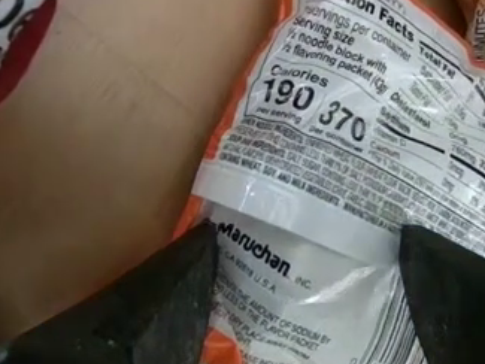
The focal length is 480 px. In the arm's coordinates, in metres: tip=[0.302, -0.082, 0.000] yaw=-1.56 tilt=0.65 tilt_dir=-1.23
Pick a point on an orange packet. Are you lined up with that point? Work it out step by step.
Orange packet: at (406, 213)
Spot straight below the gripper: (306, 243)
Gap right in the image ≈ 0.014 m
Gap up in the image ≈ 0.008 m
Image right, in the arm's axes = (cos(yaw), sin(yaw)) = (cos(-1.56), sin(-1.56)) = (0.011, -1.000)
Image up, in the arm's axes = (-sin(yaw), cos(yaw)) = (1.000, 0.011)
Move = gap right * image right + gap up * image up = 0.014 * (0.011, -1.000) + 0.008 * (1.000, 0.011) = (0.008, -0.014) m
New position = tip + move = (0.302, -0.082) + (0.008, -0.014) = (0.310, -0.096) m
Distance to move = sqrt(0.008^2 + (-0.014)^2) = 0.016 m
Lined up (within 0.02 m)? 0.016 < 0.02, so yes
